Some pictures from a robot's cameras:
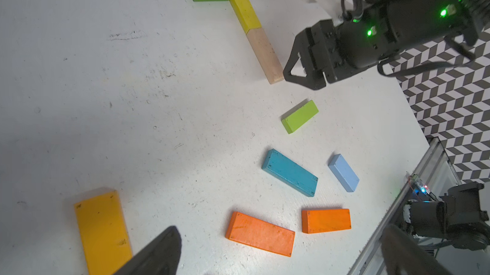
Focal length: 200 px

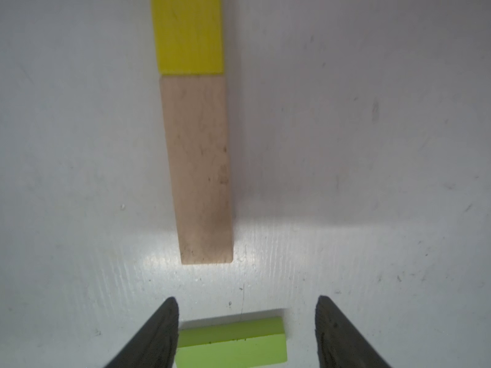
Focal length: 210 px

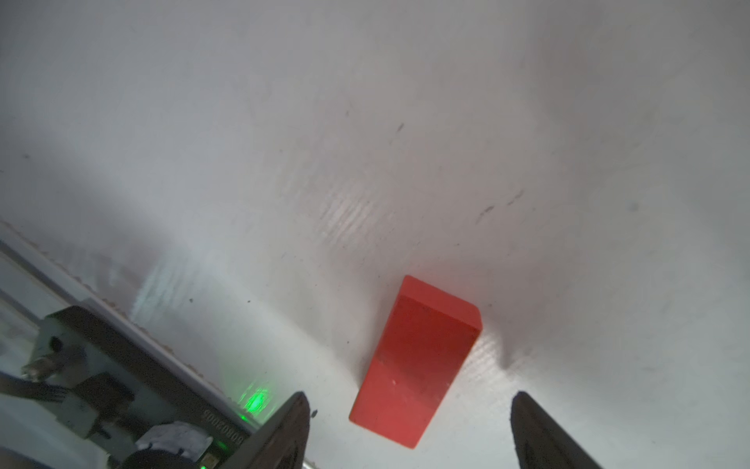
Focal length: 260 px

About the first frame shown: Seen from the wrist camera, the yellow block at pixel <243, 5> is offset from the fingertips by 5 centimeters to the left.
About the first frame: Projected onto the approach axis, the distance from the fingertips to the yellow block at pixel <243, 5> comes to 32 centimeters.
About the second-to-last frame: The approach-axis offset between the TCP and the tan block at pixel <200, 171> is 3 centimeters.
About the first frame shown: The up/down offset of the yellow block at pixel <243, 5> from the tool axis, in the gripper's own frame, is 9 centimeters up.
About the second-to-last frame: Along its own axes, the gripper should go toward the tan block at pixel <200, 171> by 2 centimeters to the left and 5 centimeters up.
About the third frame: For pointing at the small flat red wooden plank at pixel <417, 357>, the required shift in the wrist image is up.
